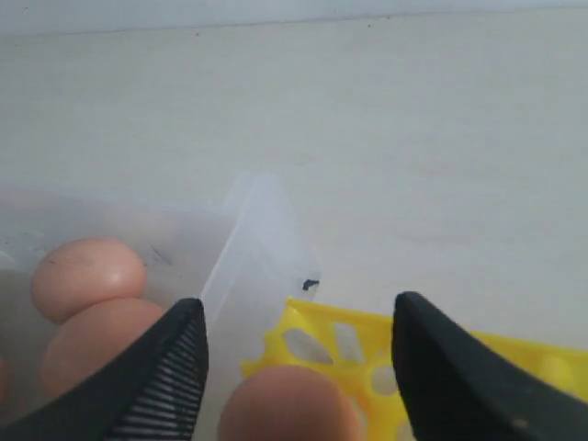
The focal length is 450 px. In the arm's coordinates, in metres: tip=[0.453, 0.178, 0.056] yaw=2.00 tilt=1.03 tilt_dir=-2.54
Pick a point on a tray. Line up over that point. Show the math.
Tray: at (317, 336)
Going straight down, the gripper lands at: (348, 407)
Error right in the picture ~ -0.009 m
Error up in the picture ~ 0.024 m
Picture right, in the arm's axes = (cos(yaw), sin(yaw)) = (cos(2.00), sin(2.00)) = (-0.416, 0.909)
Picture up, in the arm's axes = (-sin(yaw), cos(yaw)) = (-0.909, -0.416)
Move = error right * picture right + error up * picture up = -0.009 * (-0.416, 0.909) + 0.024 * (-0.909, -0.416) = (-0.018, -0.018) m
Target = tip + move = (0.453, 0.178) + (-0.018, -0.018) = (0.435, 0.160) m
Length of the move = sqrt((-0.018)**2 + (-0.018)**2) = 0.025 m
Already lined up (within 0.02 m)? 0.025 >= 0.02, so no
